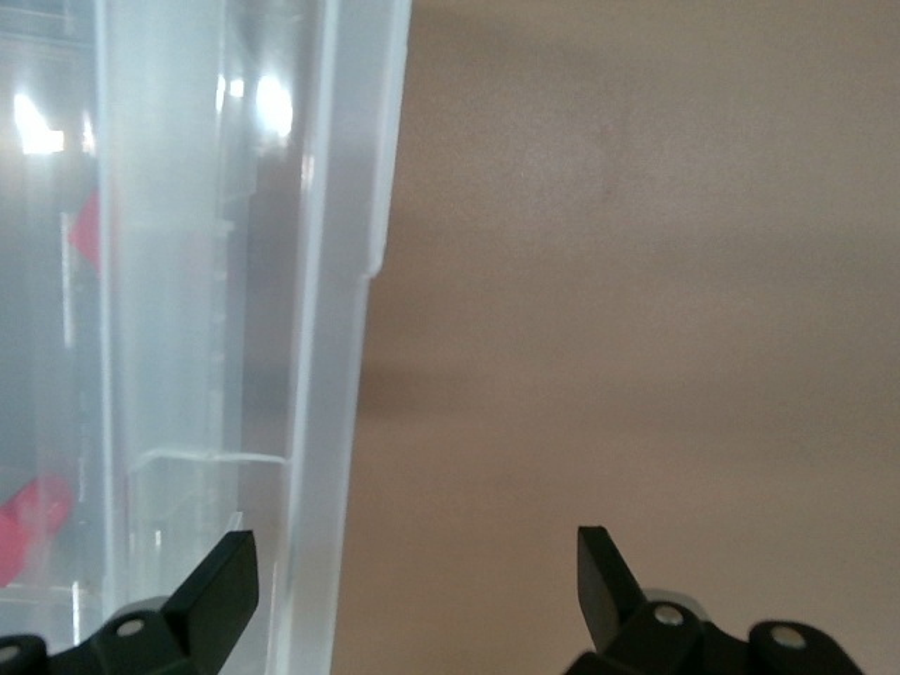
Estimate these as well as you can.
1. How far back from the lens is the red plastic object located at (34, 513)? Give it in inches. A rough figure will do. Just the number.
11
